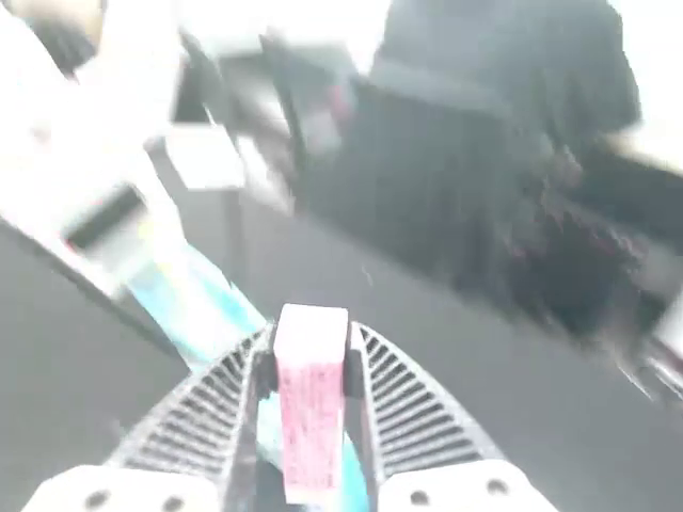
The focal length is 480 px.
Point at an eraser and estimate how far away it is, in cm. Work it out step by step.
Position in the image: (311, 428)
Opposite edges: (281, 406), (344, 409)
Size in pixels = sqrt((344 - 281)**2 + (409 - 406)**2) = 63 px
Actual size ~ 1.7 cm
Distance = focal length * actual size / size in pixels = 480 * 1.7 / 63 = 13.0 cm
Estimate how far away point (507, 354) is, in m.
0.498
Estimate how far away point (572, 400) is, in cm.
45.4
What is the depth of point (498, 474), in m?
0.076
